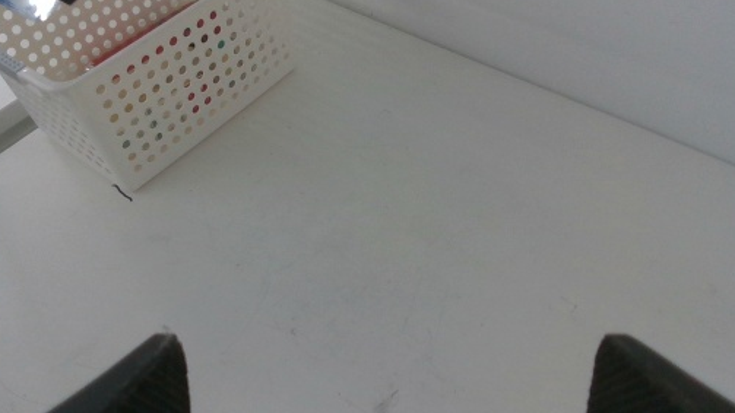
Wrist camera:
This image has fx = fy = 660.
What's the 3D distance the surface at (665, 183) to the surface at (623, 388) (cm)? 53.5
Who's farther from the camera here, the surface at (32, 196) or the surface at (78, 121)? surface at (32, 196)
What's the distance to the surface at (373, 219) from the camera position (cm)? 58.3
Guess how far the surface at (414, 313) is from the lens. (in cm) 52.2
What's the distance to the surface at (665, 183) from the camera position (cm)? 58.9
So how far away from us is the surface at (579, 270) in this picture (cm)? 53.8
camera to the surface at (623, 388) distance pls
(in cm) 10.4
